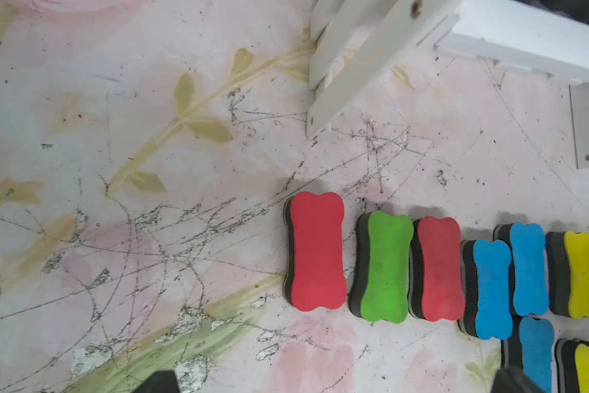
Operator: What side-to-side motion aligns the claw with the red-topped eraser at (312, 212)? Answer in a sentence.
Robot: To line the gripper up with the red-topped eraser at (312, 212), it needs to move 0.6 in to the left.
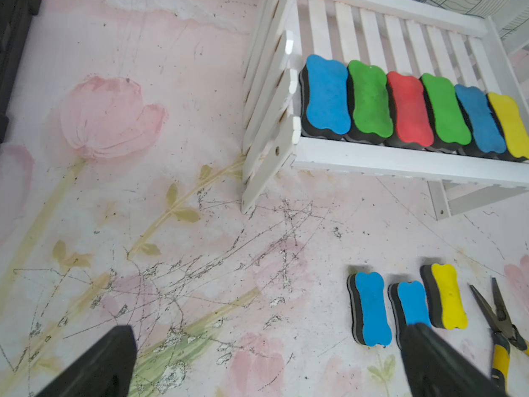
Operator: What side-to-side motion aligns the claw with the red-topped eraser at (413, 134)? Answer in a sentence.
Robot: To line the gripper up with the red-topped eraser at (413, 134), it needs to move 4.8 in to the right.
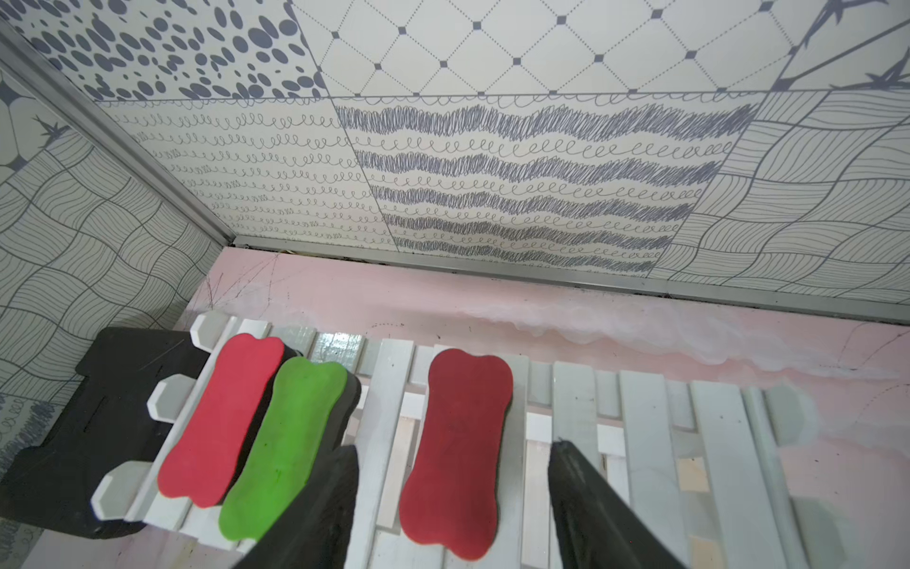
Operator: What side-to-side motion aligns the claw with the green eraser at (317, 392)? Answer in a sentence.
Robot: To line the gripper up with the green eraser at (317, 392), it needs to move 2.5 in to the left.
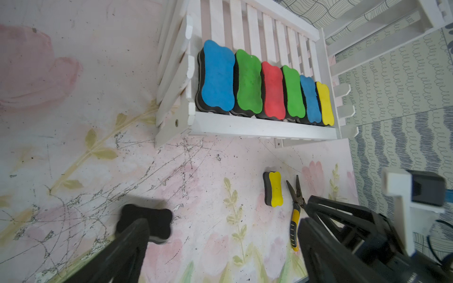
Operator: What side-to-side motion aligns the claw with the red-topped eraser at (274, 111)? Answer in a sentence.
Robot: To line the gripper up with the red-topped eraser at (274, 111), it needs to move 2.5 in to the right.
